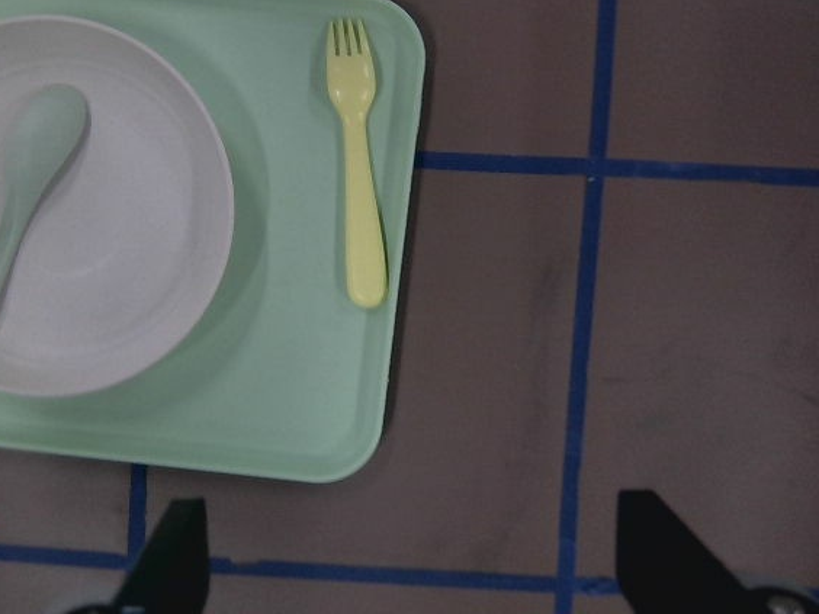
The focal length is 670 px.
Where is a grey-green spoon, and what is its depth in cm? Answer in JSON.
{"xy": [45, 131], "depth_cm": 35.7}
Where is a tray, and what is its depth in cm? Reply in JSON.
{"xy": [272, 392], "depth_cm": 37.9}
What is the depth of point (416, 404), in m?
0.380
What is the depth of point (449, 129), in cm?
37.5
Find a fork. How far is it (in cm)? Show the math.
Position in the image: (349, 61)
Opposite edges: (347, 19), (364, 307)
Size in the image = √((364 − 347)² + (307 − 19)²) = 289 px
Actual size ≈ 15.8 cm
Depth = focal length × actual size ÷ size in the image = 670 × 15.8 ÷ 289 = 36.6 cm
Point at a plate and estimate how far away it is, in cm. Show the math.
Position in the image: (124, 254)
Opposite edges: (61, 16), (61, 395)
Size in the image = 395 − 16 = 379 px
Actual size ≈ 20.2 cm
Depth = focal length × actual size ÷ size in the image = 670 × 20.2 ÷ 379 = 35.7 cm
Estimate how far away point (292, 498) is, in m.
0.383
